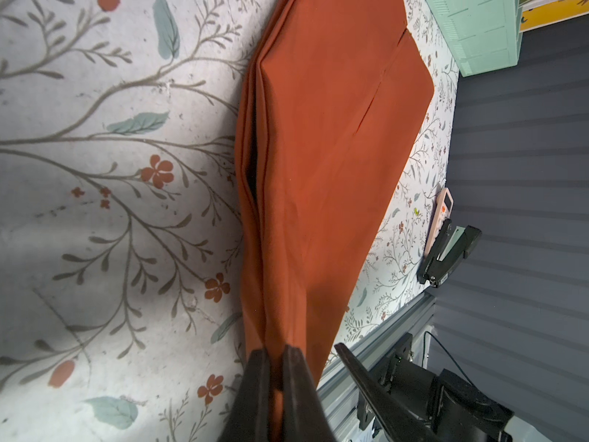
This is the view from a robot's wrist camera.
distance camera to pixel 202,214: 14 centimeters
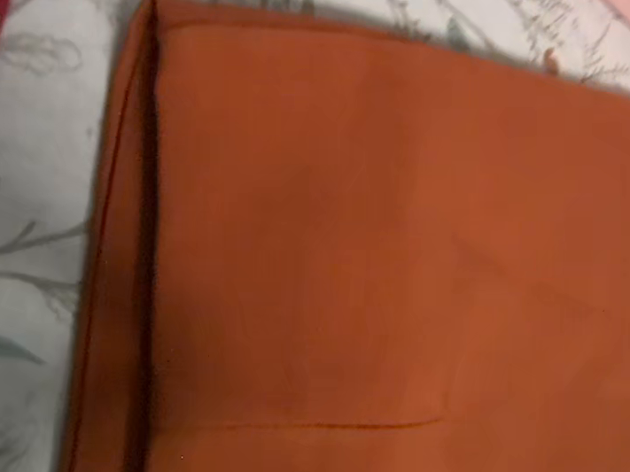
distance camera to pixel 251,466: 14 centimeters
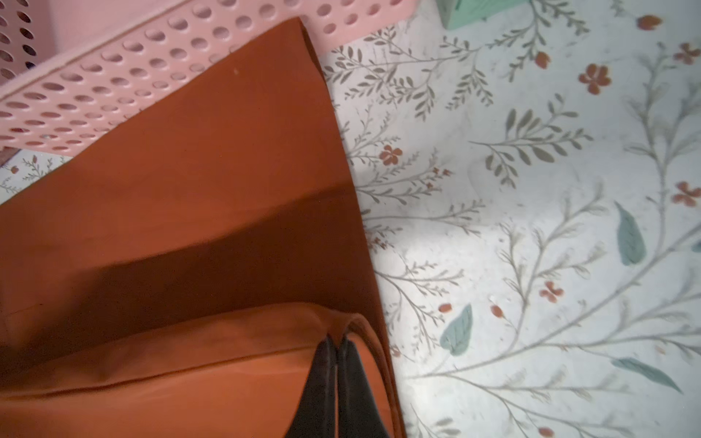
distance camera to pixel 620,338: 15 centimeters
